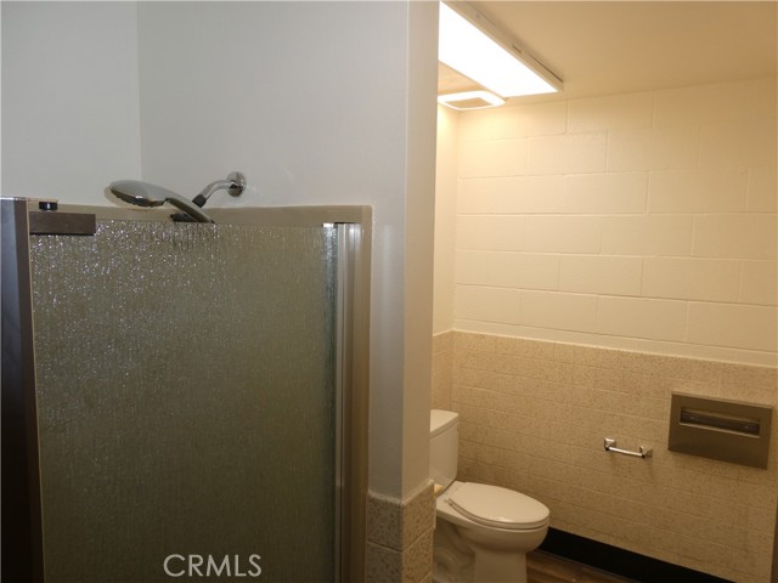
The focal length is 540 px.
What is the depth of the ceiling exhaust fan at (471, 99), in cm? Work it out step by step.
Edge pixels: (440, 104), (501, 97)
Physical span ≈ 31.4 cm
Span in pixels = √((501 - 440)² + (104 - 97)²) = 61 px
Depth = focal length × physical span / span in pixels = 540 × 31.4 / 61 = 278.0 cm
